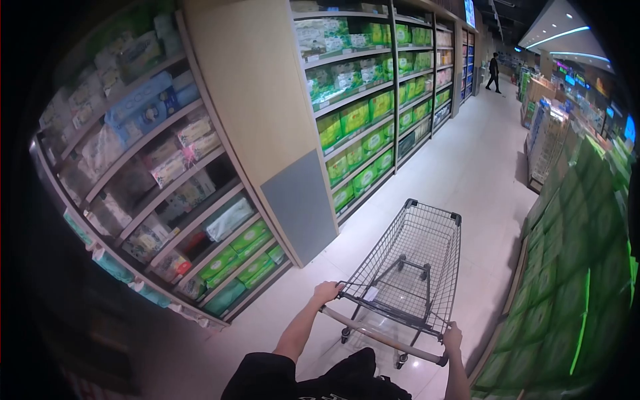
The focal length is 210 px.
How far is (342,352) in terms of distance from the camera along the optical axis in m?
1.258

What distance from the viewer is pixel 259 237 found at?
148.1cm

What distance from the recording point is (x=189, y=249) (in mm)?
1184

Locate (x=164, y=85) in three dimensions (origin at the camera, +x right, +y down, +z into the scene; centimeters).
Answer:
(-74.2, -55.9, 56.6)

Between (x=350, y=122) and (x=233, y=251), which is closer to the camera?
(x=233, y=251)

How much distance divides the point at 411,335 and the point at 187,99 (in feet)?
6.816

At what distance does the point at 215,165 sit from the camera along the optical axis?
146.4 centimetres

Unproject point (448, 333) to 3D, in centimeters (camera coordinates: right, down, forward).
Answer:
(40.7, 42.4, 52.5)

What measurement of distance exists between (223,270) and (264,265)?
0.378 m

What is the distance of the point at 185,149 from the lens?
2.791 ft

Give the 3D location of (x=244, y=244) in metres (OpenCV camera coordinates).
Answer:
(-0.623, 0.259, 1.406)

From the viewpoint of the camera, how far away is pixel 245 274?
5.114ft

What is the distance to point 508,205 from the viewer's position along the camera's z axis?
1.746 metres

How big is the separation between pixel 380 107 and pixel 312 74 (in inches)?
32.49

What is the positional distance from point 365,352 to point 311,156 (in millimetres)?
1200

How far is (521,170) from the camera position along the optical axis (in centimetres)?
184.7

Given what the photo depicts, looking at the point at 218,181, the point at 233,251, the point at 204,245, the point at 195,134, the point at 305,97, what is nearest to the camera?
the point at 195,134

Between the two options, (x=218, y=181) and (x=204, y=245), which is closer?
(x=204, y=245)

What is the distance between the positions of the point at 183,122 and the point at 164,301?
115.8cm

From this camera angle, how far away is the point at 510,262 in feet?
4.213

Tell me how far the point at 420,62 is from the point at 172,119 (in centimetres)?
248.1

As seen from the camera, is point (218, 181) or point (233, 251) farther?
point (218, 181)

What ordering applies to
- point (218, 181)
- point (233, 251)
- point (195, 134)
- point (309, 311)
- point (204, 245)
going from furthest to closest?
point (218, 181)
point (233, 251)
point (204, 245)
point (195, 134)
point (309, 311)
